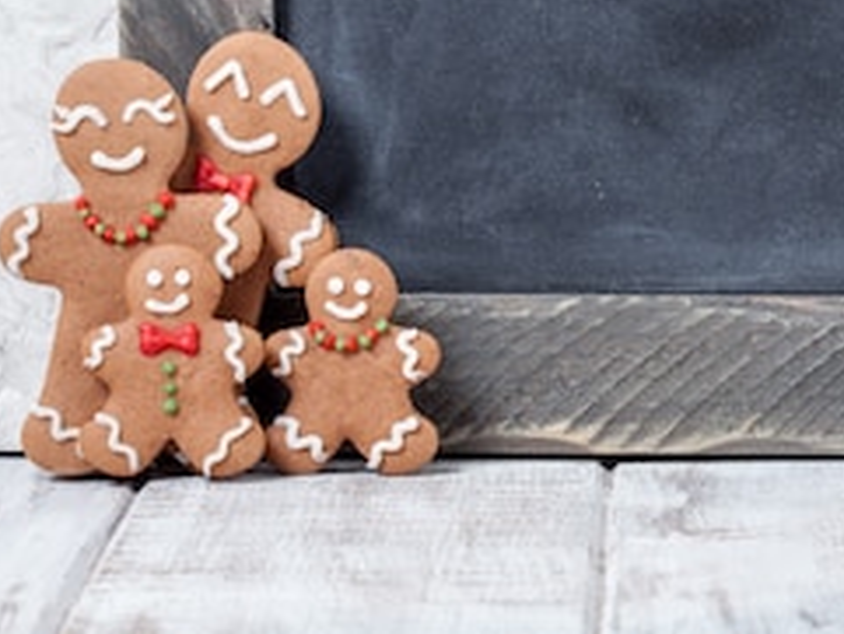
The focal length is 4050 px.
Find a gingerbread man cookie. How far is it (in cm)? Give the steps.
Location: (110, 232)
Opposite edges: (47, 471), (152, 71)
Size in pixels = sqrt((152 - 47)^2 + (471 - 71)^2) = 414 px
Actual size: about 12.2 cm
Depth = focal length * actual size / size in pixels = 4050 * 12.2 / 414 = 119.3 cm
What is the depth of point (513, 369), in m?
1.231
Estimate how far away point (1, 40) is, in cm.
125.7
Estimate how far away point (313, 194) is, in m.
1.238
